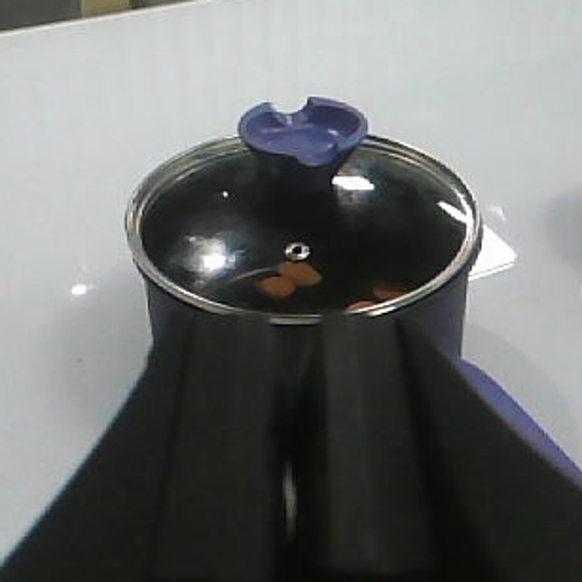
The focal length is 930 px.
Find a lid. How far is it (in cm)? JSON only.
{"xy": [294, 222], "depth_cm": 43.3}
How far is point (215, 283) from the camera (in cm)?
41.2
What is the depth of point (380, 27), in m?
0.92
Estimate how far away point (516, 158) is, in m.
0.69
